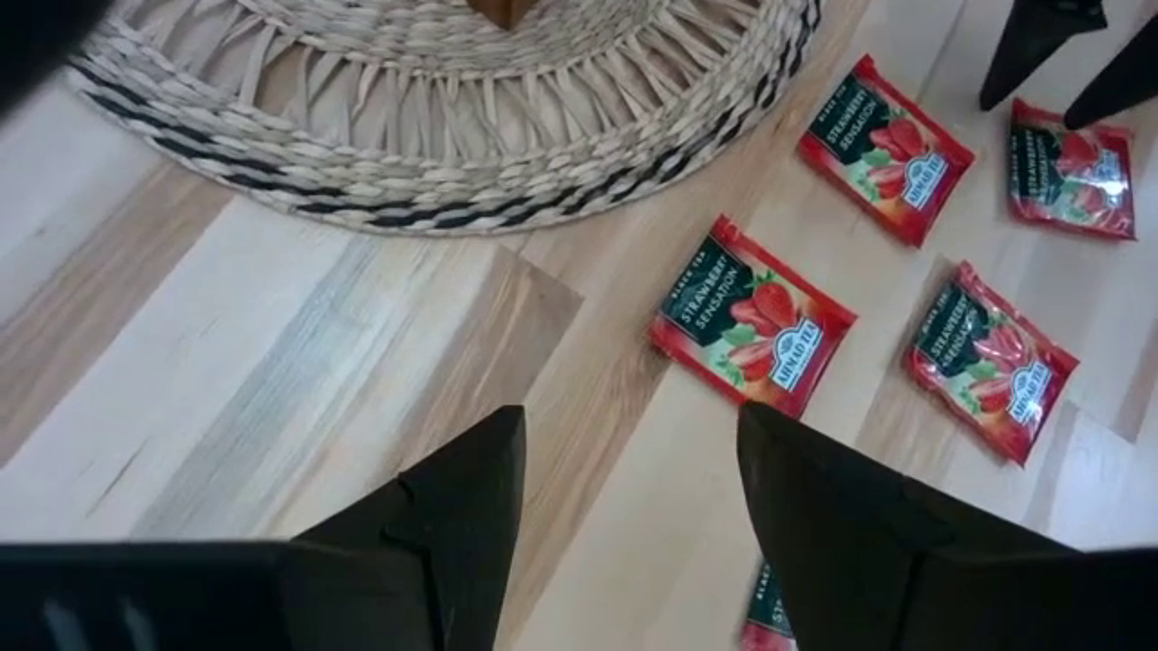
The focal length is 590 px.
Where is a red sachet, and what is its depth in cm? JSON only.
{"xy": [874, 145], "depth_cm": 27.3}
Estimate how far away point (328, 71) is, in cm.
22.6
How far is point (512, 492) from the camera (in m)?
0.095
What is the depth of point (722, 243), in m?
0.250
